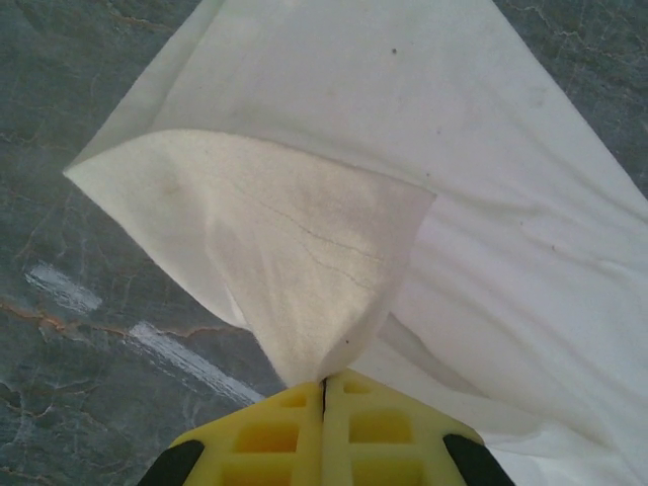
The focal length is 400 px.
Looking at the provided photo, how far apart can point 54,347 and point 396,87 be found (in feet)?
0.618

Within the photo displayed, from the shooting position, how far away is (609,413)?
25.6 cm

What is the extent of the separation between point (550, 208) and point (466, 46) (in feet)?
0.318

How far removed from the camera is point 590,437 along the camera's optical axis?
0.254 m

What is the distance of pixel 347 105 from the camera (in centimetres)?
17.7

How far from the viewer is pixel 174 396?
185 millimetres

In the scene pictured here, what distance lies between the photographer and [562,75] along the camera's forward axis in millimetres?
201

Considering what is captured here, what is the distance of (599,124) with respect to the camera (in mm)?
212

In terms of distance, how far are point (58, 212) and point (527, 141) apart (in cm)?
21.9

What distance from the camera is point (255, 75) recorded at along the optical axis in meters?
0.166

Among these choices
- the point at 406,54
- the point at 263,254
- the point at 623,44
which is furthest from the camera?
the point at 623,44

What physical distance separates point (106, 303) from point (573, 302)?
0.811ft

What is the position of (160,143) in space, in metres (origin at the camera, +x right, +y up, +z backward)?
(-0.058, 0.037, -0.145)

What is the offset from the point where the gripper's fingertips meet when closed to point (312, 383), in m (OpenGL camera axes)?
(-0.003, 0.005, 0.008)

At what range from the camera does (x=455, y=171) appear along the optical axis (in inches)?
7.74

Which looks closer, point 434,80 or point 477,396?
point 434,80

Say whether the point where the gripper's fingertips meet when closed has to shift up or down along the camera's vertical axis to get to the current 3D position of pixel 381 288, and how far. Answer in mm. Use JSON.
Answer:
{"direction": "up", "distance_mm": 20}

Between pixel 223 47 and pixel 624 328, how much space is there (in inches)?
10.93

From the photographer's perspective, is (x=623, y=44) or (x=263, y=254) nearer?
(x=263, y=254)

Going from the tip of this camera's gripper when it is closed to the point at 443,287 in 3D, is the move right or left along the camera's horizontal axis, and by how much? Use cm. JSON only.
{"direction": "right", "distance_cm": 6.4}

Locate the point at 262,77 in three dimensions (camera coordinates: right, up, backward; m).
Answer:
(-0.024, 0.070, -0.166)

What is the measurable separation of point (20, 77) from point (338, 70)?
0.123 meters

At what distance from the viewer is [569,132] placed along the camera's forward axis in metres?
0.208

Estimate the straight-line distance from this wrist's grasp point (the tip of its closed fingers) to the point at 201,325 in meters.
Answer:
0.103

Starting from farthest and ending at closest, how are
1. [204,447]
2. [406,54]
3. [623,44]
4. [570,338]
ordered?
[570,338]
[623,44]
[406,54]
[204,447]

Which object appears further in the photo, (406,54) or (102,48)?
(406,54)

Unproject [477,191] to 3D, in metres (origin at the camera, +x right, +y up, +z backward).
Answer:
(0.080, 0.027, -0.202)
